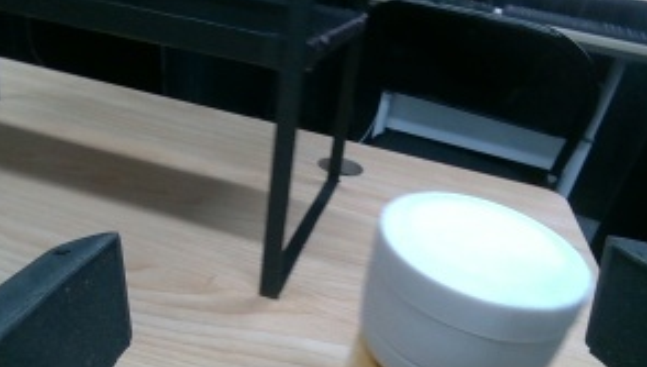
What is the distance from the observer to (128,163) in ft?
1.488

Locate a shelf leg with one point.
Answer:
(284, 150)

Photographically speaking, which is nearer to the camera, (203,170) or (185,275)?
(185,275)

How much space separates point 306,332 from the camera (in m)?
0.283

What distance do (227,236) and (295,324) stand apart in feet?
0.361

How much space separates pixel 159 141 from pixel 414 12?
25.56 inches

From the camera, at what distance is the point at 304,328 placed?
28.7cm

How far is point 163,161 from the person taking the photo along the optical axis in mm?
473

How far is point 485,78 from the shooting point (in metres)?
0.985

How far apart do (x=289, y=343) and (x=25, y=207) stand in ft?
0.762

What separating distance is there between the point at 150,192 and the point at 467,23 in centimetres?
76.6

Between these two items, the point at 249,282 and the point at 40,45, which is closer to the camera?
the point at 249,282

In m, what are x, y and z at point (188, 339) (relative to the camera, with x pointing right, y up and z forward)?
(-0.076, -0.087, 0.261)

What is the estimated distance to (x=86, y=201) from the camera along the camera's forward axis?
376 millimetres

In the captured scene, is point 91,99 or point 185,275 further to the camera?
point 91,99

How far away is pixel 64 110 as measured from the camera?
0.545 m

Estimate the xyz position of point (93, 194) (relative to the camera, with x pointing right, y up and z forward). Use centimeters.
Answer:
(-18.9, -0.9, 38.8)

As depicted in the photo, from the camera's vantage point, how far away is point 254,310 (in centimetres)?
29.3

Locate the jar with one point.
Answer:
(469, 315)
